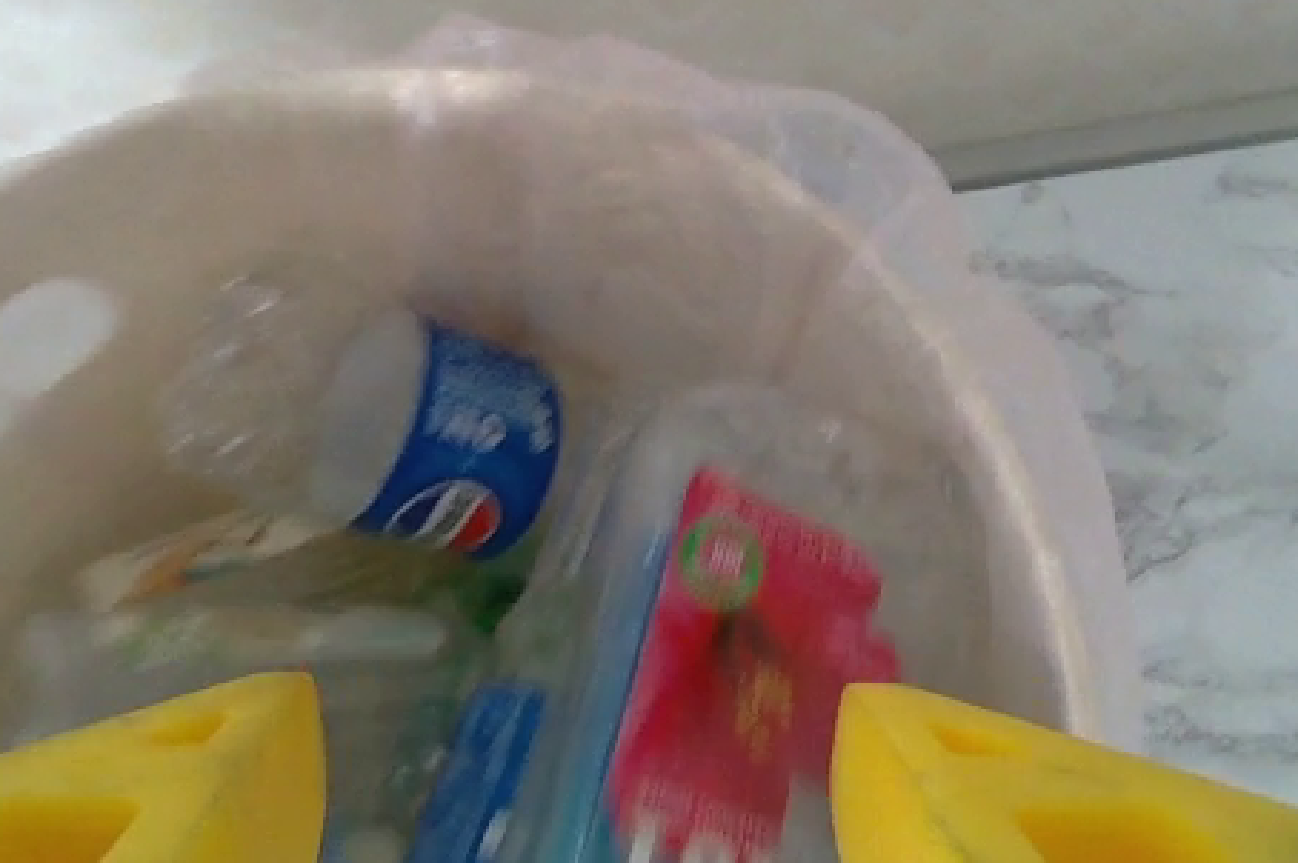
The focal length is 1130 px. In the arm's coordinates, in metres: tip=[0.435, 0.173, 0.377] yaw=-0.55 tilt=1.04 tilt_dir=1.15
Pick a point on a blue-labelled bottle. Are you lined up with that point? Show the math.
Blue-labelled bottle: pixel (436, 444)
Spot straight below the gripper: (689, 859)
Error right in the picture ≈ -0.063 m
Error up in the picture ≈ 0.099 m
Picture right, in the arm's axes = (cos(yaw), sin(yaw)) = (cos(-0.55), sin(-0.55)) = (0.853, -0.523)
Picture up, in the arm's axes = (-sin(yaw), cos(yaw)) = (0.523, 0.853)
Move = error right * picture right + error up * picture up = -0.063 * (0.853, -0.523) + 0.099 * (0.523, 0.853) = (-0.002, 0.117) m
Target = tip + move = (0.435, 0.173) + (-0.002, 0.117) = (0.433, 0.290) m
Length of the move = sqrt((-0.002)^2 + 0.117^2) = 0.117 m
Lined up (within 0.02 m)? 0.117 >= 0.02, so no
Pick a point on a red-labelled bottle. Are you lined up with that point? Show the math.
Red-labelled bottle: pixel (761, 681)
Spot straight below the gripper: (689, 859)
Error right in the picture ≈ 0.011 m
Error up in the picture ≈ 0.023 m
Picture right, in the arm's axes = (cos(yaw), sin(yaw)) = (cos(-0.55), sin(-0.55)) = (0.853, -0.523)
Picture up, in the arm's axes = (-sin(yaw), cos(yaw)) = (0.523, 0.853)
Move = error right * picture right + error up * picture up = 0.011 * (0.853, -0.523) + 0.023 * (0.523, 0.853) = (0.021, 0.014) m
Target = tip + move = (0.435, 0.173) + (0.021, 0.014) = (0.456, 0.187) m
Length of the move = sqrt(0.021^2 + 0.014^2) = 0.025 m
Lined up (within 0.02 m)? 0.025 >= 0.02, so no
